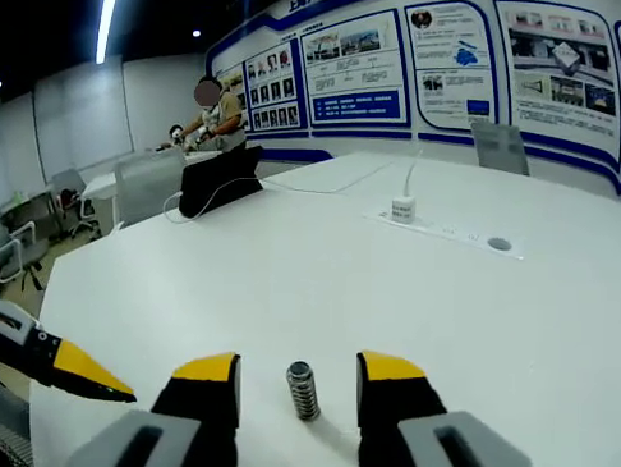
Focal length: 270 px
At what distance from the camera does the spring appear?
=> around 0.14m
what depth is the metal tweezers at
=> I can't see the metal tweezers here.
